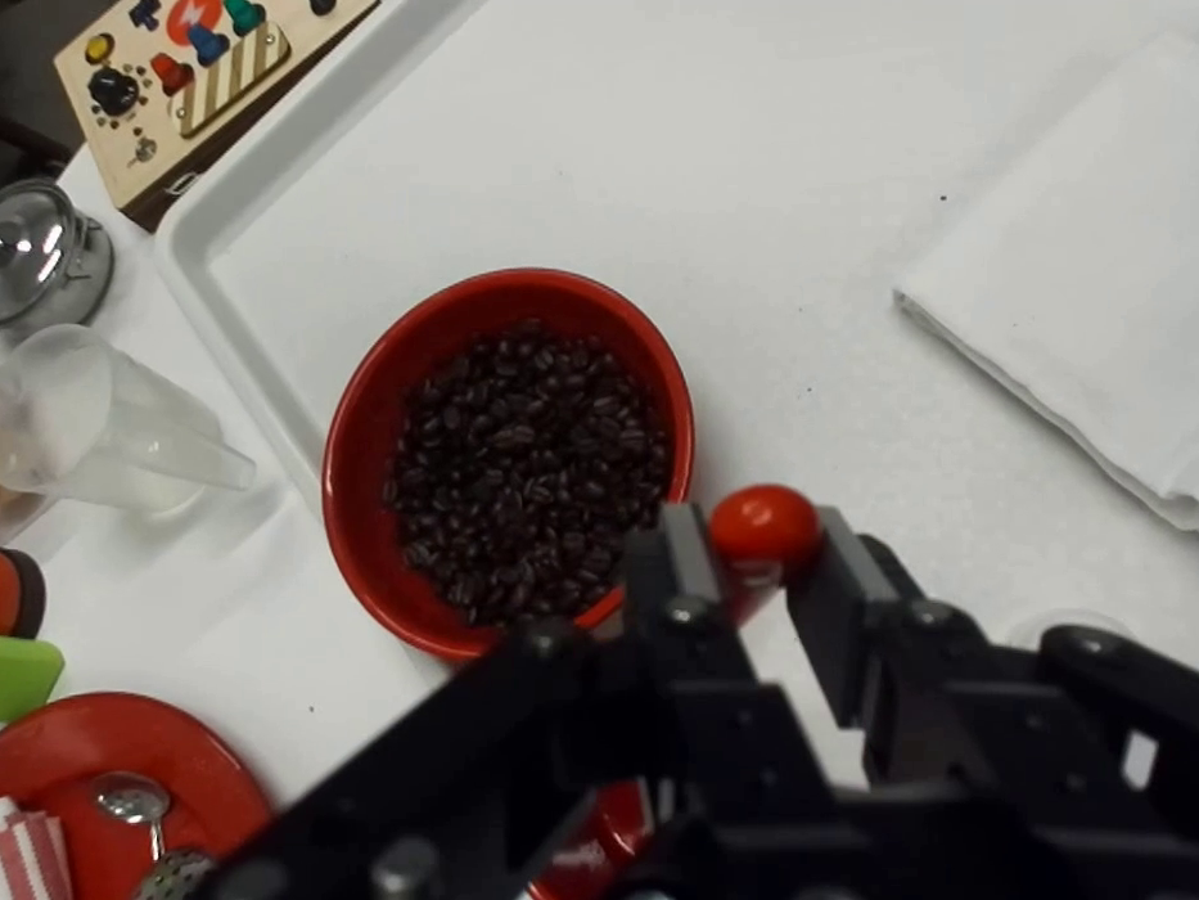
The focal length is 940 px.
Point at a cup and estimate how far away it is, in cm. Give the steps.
Location: (95, 432)
Endpoints: (101, 503), (125, 354)
Span in pixels = √((125 - 101)² + (503 - 354)²) = 151 px
Real span ≈ 7.0 cm
Distance from the camera = focal length · real span / span in pixels = 940 · 7.0 / 151 = 43.6 cm
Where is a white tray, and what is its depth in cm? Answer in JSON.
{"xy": [719, 152], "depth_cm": 44.5}
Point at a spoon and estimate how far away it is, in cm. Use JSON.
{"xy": [136, 801], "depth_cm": 44.6}
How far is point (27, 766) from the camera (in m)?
0.467
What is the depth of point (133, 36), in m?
0.577
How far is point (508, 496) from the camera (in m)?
0.407
